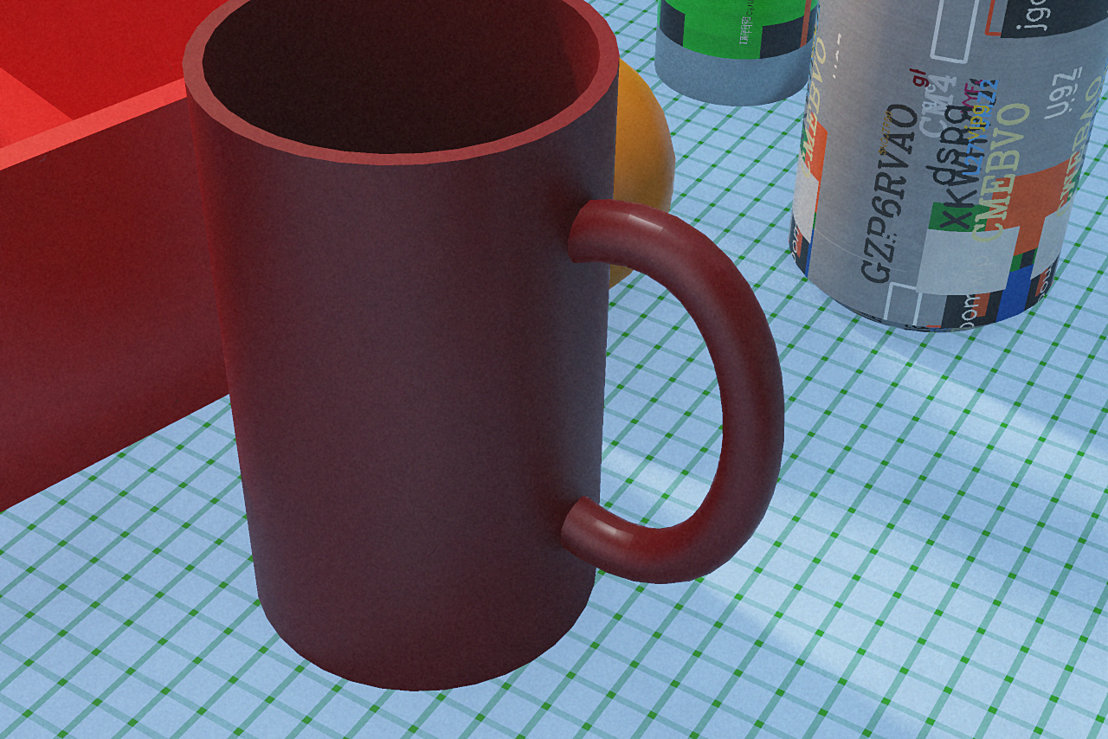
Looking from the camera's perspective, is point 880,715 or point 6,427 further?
point 6,427

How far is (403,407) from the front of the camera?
10.12 inches

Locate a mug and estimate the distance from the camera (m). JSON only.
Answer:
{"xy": [445, 327], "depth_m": 0.248}

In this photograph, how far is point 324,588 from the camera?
0.29m

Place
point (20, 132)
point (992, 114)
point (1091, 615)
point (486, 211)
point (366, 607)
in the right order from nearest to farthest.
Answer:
point (486, 211) → point (366, 607) → point (1091, 615) → point (992, 114) → point (20, 132)

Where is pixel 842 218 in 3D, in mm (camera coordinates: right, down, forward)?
(66, -34, 373)

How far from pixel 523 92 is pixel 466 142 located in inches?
0.70

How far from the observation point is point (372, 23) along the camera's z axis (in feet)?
0.94

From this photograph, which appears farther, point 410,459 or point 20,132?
point 20,132

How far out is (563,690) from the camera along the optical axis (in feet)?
0.99

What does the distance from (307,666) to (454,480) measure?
0.194 feet

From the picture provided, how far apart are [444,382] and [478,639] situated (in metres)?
0.06

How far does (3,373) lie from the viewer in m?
0.32

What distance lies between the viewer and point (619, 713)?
0.973 feet

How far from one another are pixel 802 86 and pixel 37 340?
0.803 feet

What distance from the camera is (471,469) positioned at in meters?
0.27

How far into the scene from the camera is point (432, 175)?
0.23 metres

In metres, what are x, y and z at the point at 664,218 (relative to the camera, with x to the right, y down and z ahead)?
(0.017, -0.023, 0.246)
